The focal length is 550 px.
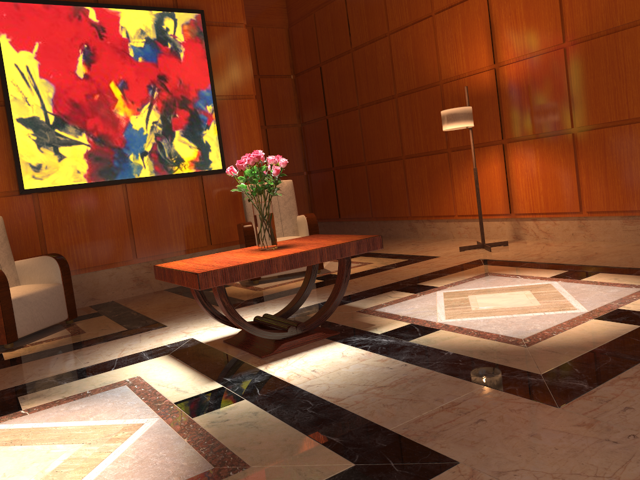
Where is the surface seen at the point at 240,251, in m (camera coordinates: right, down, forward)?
(-0.49, 0.21, 3.41)

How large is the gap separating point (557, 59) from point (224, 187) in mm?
3602

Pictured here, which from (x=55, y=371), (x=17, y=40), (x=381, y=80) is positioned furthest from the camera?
(x=381, y=80)

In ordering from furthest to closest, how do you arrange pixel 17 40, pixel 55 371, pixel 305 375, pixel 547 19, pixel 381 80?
pixel 381 80, pixel 547 19, pixel 17 40, pixel 55 371, pixel 305 375

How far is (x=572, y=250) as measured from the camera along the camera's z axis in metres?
4.93

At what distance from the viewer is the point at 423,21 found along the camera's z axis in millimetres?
6607

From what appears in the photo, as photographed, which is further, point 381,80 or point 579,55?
point 381,80

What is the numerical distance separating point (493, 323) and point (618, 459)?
1.48 meters

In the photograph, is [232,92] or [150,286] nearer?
[150,286]

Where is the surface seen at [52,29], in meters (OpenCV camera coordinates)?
(-2.46, -1.74, 5.09)

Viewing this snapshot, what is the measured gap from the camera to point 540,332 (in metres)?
2.81

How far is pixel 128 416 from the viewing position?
239 centimetres

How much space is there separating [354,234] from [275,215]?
291 centimetres

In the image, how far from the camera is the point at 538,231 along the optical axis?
5769mm

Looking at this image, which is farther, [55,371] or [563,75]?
[563,75]

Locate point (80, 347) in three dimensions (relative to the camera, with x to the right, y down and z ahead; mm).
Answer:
(-1619, 873, 3740)

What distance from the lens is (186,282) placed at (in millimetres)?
2824

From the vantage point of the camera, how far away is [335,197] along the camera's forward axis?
341 inches

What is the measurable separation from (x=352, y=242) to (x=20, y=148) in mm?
3434

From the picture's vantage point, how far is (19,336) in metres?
4.02

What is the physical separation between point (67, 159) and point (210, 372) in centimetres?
320

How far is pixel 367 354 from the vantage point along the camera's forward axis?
280 centimetres

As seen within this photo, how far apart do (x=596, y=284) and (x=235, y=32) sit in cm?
450
